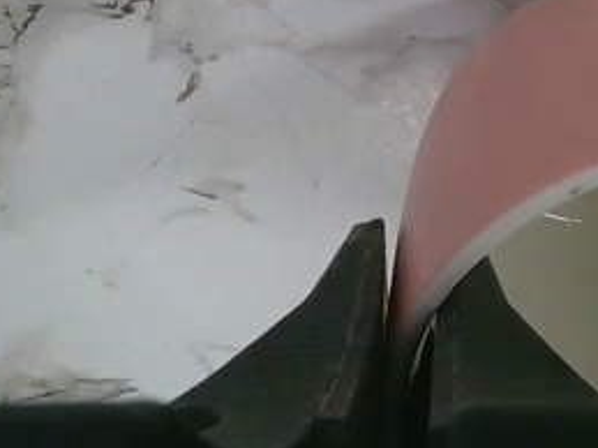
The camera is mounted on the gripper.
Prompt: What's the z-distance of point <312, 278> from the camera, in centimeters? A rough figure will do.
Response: 24 cm

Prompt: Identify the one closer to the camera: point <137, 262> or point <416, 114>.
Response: point <416, 114>

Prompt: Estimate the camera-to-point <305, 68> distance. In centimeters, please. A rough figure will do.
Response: 21 cm

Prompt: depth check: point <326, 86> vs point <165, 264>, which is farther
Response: point <165, 264>

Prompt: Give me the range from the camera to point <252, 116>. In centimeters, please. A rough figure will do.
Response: 22 cm

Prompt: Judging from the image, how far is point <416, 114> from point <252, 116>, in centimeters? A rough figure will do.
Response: 4 cm

